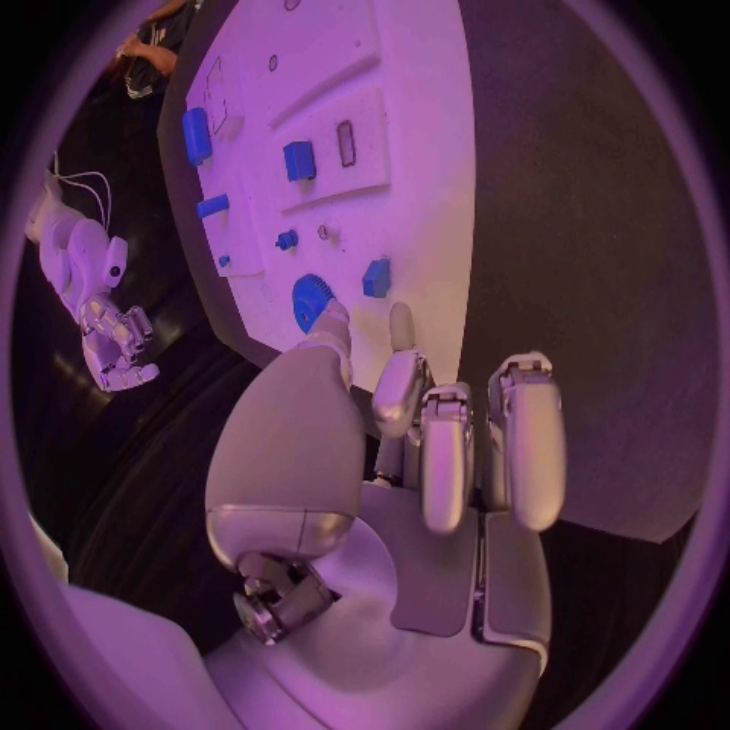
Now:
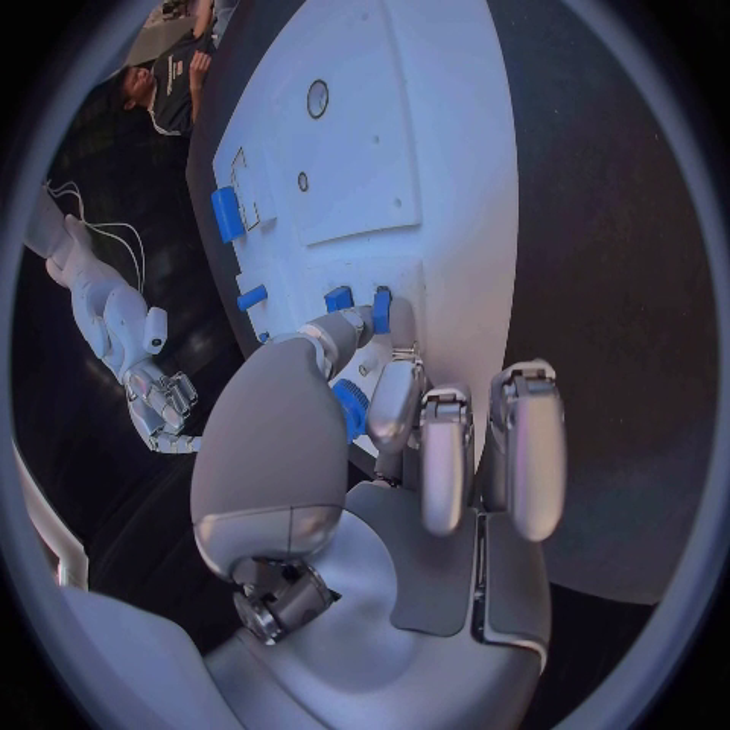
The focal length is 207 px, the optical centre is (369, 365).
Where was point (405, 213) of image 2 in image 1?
[365, 53]
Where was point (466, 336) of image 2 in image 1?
[431, 155]
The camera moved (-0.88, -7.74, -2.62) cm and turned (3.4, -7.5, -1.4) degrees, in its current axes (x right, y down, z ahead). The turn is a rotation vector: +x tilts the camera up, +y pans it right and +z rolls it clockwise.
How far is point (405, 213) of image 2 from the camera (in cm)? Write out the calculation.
Match in image 1: (365, 53)
Lens distortion: too large to triangulate
Depth ≈ 10.1 cm
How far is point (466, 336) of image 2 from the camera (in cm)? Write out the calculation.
Match in image 1: (431, 155)
Lens distortion: too large to triangulate
Depth ≈ 12.0 cm
